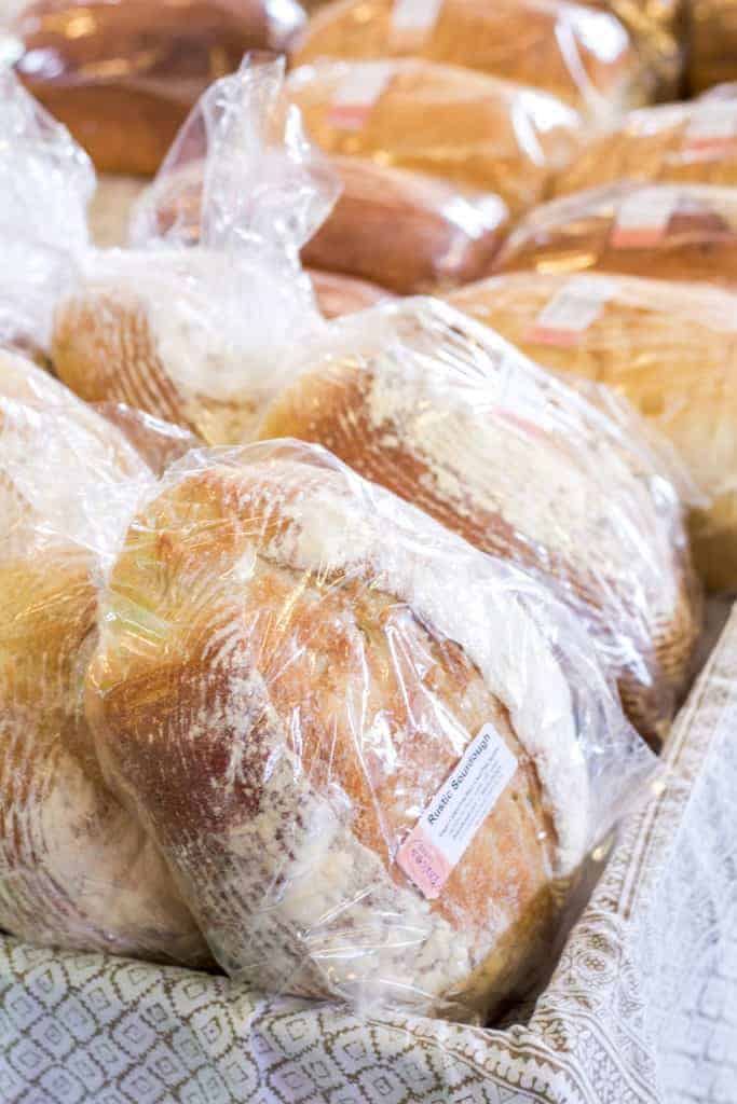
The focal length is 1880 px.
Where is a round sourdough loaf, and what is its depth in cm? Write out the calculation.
Pixel: (513, 477)
Endpoints: (333, 325), (695, 633)
Span in the image = sqrt((695 - 333)^2 + (633 - 325)^2) = 475 px
Physical span ≈ 23.6 cm
Depth = focal length * physical span / span in the image = 1880 * 23.6 / 475 = 93.4 cm
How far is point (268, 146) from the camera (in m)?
1.099
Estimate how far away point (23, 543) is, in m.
0.824
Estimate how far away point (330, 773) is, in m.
0.733
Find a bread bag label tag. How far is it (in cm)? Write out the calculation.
Pixel: (456, 813)
Endpoints: (414, 883), (501, 737)
Span in the image = sqrt((501 - 414)^2 + (883 - 737)^2) = 170 px
Physical span ≈ 6.8 cm
Depth = focal length * physical span / span in the image = 1880 * 6.8 / 170 = 75.2 cm
